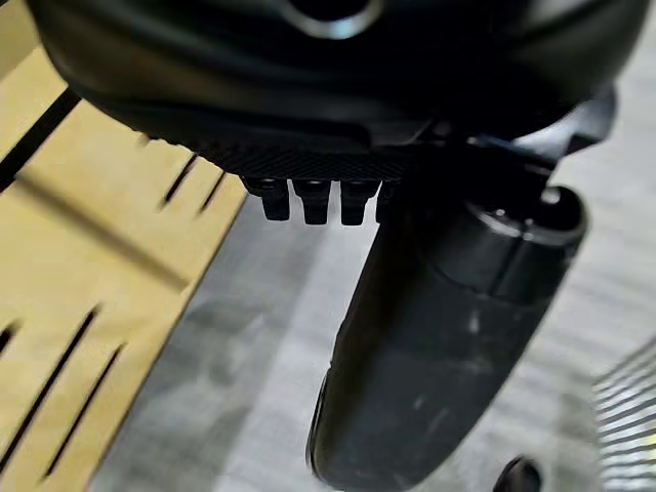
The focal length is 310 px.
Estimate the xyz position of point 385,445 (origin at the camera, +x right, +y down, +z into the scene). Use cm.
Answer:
(1.1, 4.9, 8.1)

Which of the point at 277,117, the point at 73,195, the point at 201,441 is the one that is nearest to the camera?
the point at 277,117

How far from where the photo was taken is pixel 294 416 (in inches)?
23.34

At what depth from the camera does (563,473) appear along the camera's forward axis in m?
0.570

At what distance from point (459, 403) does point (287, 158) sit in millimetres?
67

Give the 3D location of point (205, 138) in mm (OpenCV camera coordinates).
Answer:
(-28, -24, 64)

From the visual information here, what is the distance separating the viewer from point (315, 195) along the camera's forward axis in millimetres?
130

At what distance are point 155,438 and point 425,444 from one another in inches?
26.73

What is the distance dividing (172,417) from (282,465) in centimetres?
22.4

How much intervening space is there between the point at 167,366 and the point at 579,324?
34.27 inches

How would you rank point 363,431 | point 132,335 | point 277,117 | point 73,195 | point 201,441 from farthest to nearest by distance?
point 201,441
point 132,335
point 73,195
point 363,431
point 277,117

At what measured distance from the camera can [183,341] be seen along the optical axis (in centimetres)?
63.7

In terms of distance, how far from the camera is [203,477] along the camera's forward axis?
55.2 centimetres

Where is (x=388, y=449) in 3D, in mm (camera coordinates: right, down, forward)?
(12, 51, 81)

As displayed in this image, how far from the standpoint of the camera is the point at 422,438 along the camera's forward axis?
2.96 inches

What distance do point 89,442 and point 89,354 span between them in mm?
172

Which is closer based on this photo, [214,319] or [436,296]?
[436,296]

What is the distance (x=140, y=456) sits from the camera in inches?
22.03

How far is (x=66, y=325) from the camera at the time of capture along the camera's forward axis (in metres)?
0.344

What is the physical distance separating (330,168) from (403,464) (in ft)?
0.264

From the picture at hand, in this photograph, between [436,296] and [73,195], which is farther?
[73,195]

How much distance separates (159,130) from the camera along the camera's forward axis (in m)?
0.062
